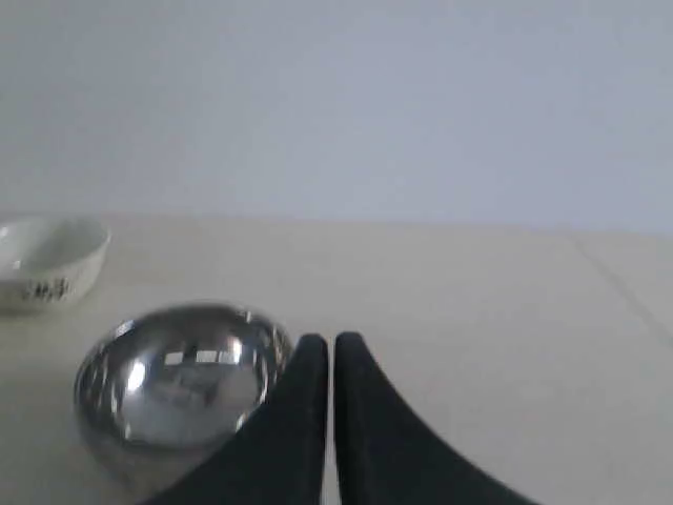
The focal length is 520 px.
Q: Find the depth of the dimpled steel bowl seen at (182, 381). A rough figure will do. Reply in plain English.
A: From the viewpoint of this photo, the dimpled steel bowl seen at (182, 381) is 364mm away.
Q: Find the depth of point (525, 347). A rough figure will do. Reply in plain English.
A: From the viewpoint of this photo, point (525, 347) is 484mm away.
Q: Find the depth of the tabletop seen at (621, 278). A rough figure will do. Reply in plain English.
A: From the viewpoint of this photo, the tabletop seen at (621, 278) is 616mm away.
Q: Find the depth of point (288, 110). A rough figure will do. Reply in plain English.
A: From the viewpoint of this photo, point (288, 110) is 637mm away.
